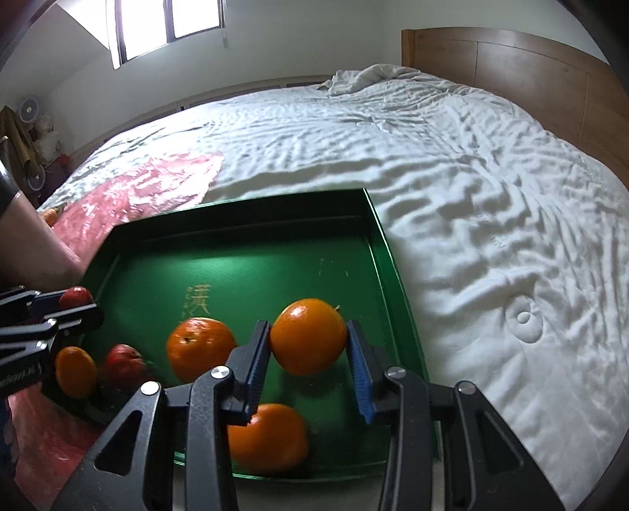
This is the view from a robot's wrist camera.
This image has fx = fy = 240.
**which one is more distant the spot at pixel 285,435 or the spot at pixel 258,273
Use a full sentence.**
Comparing how far the spot at pixel 285,435 and the spot at pixel 258,273 are from the camera, the farther is the spot at pixel 258,273.

**please estimate depth for the spot at pixel 395,231
Report lengths in cm. Use a full sentence.**
From the viewpoint of this photo, the spot at pixel 395,231 is 21.4 cm away.

**Does the camera see the spot at pixel 413,335 at a greater distance than the spot at pixel 288,147?**
No.

